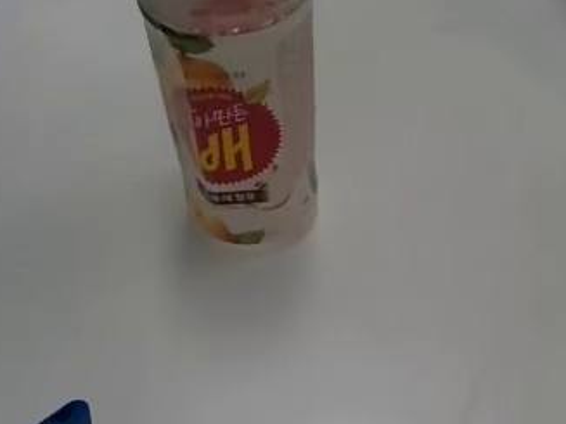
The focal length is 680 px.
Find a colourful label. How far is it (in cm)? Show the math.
Pixel: (243, 130)
Edges: (172, 132), (311, 122)
Apparent size = sqrt((311 - 172)^2 + (132 - 122)^2) = 139 px
Physical size: about 6.0 cm
Distance from the camera = focal length * physical size / apparent size = 680 * 6.0 / 139 = 29.4 cm
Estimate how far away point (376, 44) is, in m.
0.450
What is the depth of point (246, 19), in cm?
23.8
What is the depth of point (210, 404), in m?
0.298
